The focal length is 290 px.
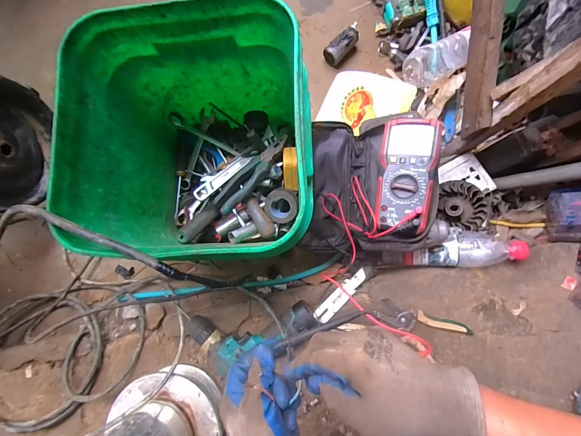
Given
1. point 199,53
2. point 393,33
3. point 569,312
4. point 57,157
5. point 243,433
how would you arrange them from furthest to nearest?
1. point 393,33
2. point 569,312
3. point 199,53
4. point 57,157
5. point 243,433

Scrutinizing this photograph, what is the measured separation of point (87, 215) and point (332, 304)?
1.420 feet

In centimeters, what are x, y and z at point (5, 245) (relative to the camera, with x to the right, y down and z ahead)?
(-70.5, 6.7, 67.1)

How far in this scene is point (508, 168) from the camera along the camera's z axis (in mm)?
544

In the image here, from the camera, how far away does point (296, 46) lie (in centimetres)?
31.9

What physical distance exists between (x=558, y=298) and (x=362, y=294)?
0.331 meters

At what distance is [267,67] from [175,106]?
211 mm

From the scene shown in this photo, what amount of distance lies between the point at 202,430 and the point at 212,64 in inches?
23.42

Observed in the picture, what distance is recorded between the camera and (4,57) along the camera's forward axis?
0.685 metres

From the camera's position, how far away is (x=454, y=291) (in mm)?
544

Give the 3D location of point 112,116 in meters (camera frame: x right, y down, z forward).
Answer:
(-0.270, -0.154, 0.416)

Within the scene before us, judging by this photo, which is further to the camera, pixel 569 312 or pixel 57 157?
pixel 569 312

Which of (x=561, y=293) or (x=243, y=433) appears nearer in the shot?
(x=243, y=433)

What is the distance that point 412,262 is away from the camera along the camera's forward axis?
543 millimetres

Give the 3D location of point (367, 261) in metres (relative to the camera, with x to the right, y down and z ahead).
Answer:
(0.156, 0.089, 0.598)

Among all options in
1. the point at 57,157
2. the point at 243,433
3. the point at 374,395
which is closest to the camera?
the point at 374,395

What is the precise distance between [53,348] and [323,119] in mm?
772

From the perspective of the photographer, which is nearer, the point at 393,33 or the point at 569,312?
the point at 569,312

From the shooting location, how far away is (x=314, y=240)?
0.555 metres

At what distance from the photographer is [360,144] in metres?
0.542

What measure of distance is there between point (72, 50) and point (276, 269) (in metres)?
0.505

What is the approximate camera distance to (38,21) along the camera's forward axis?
702 mm

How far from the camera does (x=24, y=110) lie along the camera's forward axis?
559 mm
